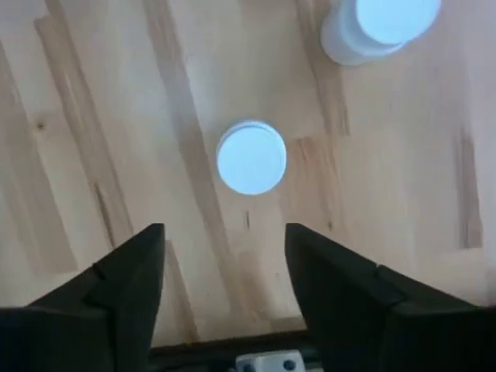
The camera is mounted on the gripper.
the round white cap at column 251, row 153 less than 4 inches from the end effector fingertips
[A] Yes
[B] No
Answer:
[A]
